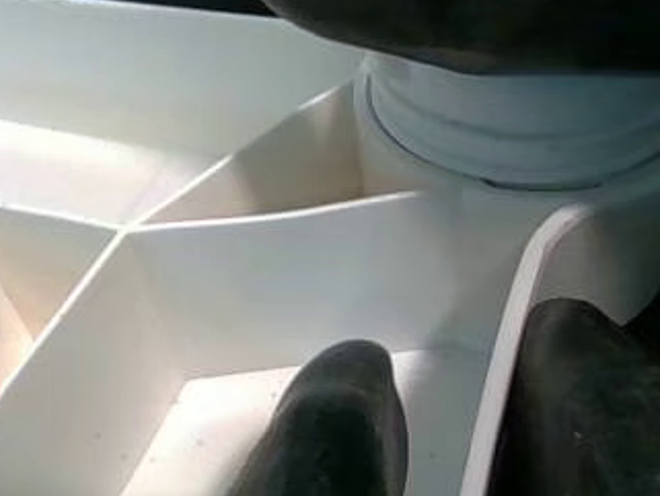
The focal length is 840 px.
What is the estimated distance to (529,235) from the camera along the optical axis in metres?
0.099

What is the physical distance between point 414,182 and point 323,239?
14 millimetres

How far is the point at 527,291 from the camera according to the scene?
9.8 centimetres

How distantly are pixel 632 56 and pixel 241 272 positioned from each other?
0.059 meters

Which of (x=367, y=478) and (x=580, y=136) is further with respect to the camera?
(x=580, y=136)

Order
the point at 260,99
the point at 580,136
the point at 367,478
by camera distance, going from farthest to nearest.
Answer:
the point at 260,99
the point at 580,136
the point at 367,478

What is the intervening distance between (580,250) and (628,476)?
0.038m

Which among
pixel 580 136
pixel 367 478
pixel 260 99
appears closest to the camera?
pixel 367 478

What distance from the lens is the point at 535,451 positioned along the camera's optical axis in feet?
0.252

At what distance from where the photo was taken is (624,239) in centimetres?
9.8

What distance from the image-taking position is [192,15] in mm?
135

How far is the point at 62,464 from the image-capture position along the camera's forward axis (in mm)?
102

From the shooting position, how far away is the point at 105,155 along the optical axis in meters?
0.161

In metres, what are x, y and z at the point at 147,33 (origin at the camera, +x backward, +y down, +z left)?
(-0.141, -0.035, 0.030)

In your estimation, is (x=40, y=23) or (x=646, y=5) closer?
(x=646, y=5)

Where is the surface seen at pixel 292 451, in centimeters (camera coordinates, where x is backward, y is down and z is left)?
(-6.9, 1.7, 0.3)

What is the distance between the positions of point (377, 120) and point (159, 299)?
0.040 metres

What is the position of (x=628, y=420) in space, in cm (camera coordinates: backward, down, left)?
(-6.6, 1.4, -2.4)

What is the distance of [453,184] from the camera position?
103 mm

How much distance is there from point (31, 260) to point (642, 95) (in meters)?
0.080

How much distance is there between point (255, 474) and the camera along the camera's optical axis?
7.0 centimetres

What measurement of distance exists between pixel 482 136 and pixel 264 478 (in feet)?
0.149

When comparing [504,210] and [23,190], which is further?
[23,190]
